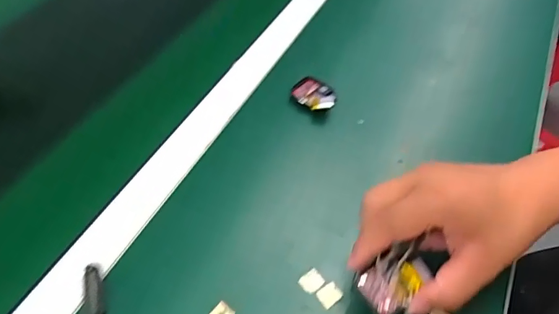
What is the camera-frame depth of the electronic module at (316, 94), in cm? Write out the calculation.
Opposite edges: (294, 84), (333, 106)
Actual span across the view ≈ 4.9 cm
Apparent span = √((333 - 294)² + (106 - 84)²) = 45 px
Focal length ≈ 440 px
Distance from the camera = focal length · actual span / apparent span = 440 · 4.9 / 45 = 47.9 cm
